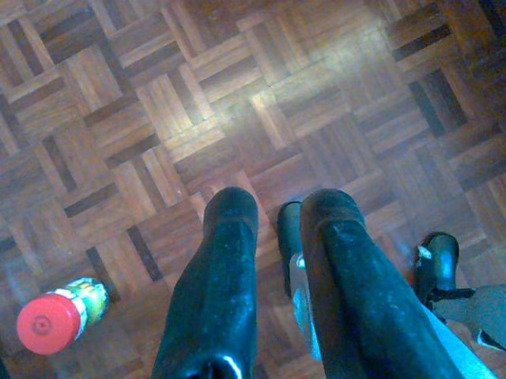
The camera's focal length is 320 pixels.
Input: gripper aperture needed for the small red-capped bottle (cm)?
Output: 9.6
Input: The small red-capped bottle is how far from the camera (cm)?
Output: 55.2
